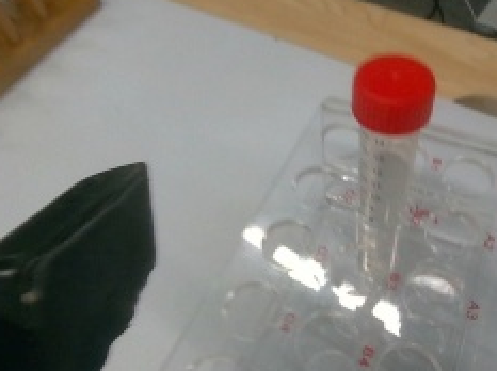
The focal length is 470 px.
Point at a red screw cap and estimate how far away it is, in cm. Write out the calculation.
Pixel: (393, 90)
Opposite edges: (353, 94), (434, 94)
Apparent span = 434 − 353 = 81 px
True span ≈ 2.0 cm
Depth = focal length × true span ÷ apparent span = 470 × 2.0 ÷ 81 = 11.6 cm
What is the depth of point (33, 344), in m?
0.057
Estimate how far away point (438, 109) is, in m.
0.283
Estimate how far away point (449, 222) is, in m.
0.153
